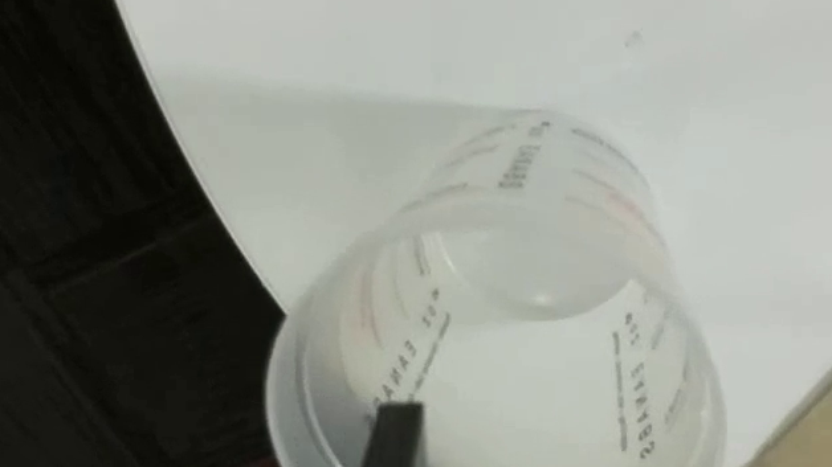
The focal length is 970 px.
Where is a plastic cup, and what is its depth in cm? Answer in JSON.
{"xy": [497, 311], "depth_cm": 30.3}
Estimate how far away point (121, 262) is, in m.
1.188
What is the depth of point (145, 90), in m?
1.070
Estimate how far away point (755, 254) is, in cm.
28.7
